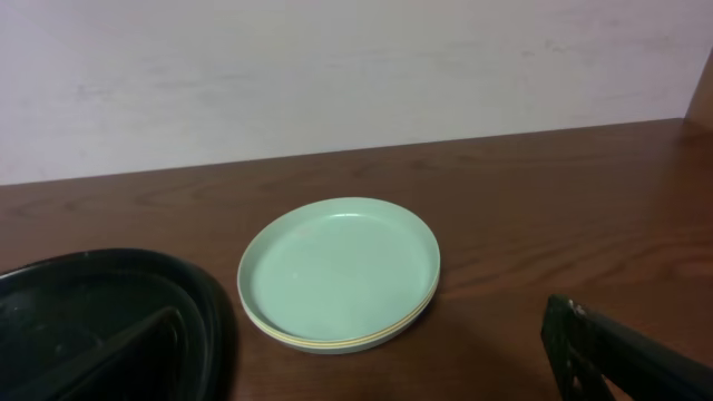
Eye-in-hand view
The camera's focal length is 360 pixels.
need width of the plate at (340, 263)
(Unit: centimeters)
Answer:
My estimate is 17.6 centimeters.
